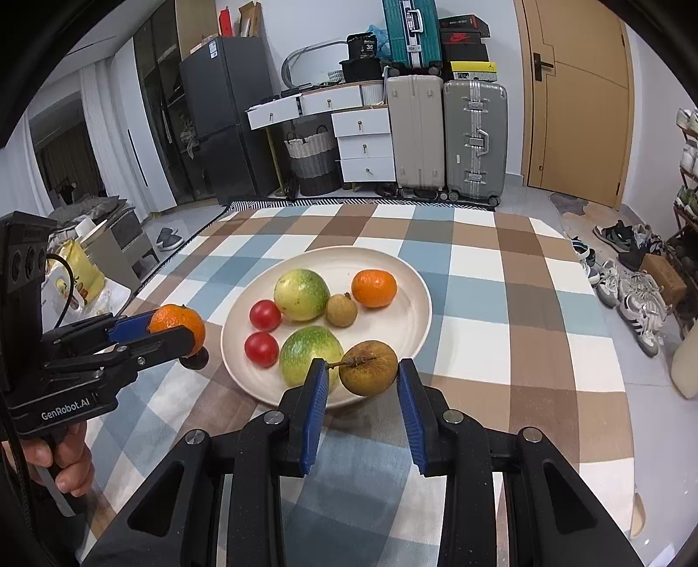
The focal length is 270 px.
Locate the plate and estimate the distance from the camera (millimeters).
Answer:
(410,305), 250 millimeters

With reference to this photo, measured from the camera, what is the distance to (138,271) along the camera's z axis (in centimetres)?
140.1

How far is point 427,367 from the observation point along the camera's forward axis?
0.689 feet

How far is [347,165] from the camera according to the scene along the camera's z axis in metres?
1.531

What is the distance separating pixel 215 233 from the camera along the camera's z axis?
0.480 meters

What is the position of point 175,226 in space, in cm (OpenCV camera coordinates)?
(-178.7, -73.0, 203.8)

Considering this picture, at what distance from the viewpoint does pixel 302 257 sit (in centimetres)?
30.8

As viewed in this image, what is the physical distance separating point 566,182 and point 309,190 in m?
1.940

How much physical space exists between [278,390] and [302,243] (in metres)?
0.242

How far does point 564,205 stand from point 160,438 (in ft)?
6.969

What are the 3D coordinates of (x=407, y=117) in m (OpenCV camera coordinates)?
(0.246, -1.006, 1.196)

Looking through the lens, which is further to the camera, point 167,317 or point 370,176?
point 370,176

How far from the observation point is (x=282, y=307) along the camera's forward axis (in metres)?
0.234

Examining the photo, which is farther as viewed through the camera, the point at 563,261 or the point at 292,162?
the point at 292,162

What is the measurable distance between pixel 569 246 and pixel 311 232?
401 millimetres

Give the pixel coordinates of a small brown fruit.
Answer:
[369, 367]

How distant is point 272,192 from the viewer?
1.923m

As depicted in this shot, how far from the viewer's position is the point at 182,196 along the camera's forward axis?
7.337 ft
